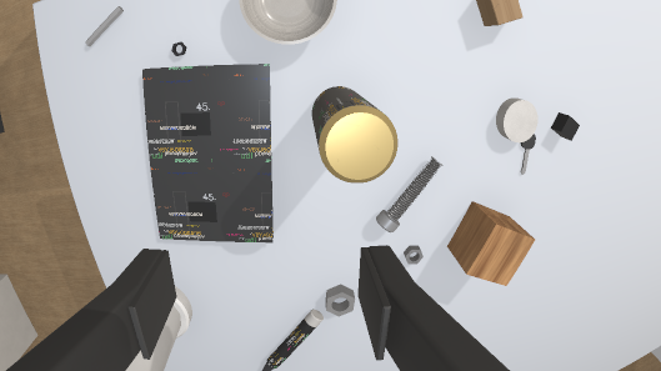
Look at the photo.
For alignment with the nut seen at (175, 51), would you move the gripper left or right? left
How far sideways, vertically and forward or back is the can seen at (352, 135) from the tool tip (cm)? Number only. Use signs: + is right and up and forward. 5.0, 2.6, 12.2
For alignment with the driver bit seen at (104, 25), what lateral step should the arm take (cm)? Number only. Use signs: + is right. -18.0
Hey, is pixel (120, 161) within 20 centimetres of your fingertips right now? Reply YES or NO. NO.
